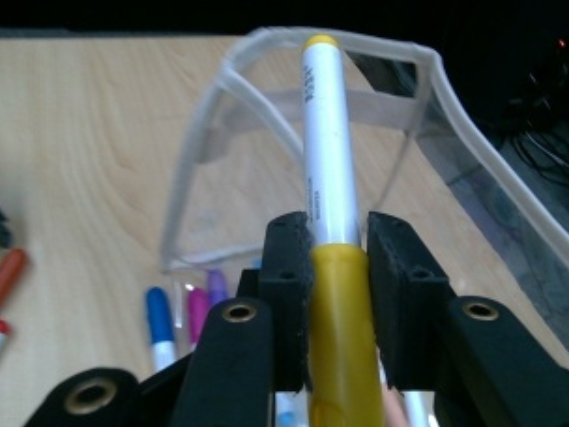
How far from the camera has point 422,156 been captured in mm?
507

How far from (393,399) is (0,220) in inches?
12.87

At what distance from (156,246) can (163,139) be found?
0.132 m

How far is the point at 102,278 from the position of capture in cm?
33.1

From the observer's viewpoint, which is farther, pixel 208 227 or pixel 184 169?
pixel 208 227

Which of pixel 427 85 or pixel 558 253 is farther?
pixel 427 85

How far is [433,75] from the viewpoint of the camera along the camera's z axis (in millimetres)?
237

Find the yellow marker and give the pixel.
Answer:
(328, 152)

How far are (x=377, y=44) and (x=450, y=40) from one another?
4.804 ft

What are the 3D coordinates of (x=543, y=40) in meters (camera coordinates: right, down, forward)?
(0.890, -0.594, 1.354)

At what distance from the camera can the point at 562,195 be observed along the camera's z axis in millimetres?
1570

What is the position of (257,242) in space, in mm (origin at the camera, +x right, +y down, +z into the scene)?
(-25, 27, 380)

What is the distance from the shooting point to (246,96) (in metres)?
0.188

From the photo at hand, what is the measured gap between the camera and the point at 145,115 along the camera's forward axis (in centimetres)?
44.9

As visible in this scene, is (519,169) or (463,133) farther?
(519,169)

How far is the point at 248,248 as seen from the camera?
0.367m

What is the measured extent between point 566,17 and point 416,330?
1.659 m

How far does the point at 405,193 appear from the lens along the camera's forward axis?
0.461 meters
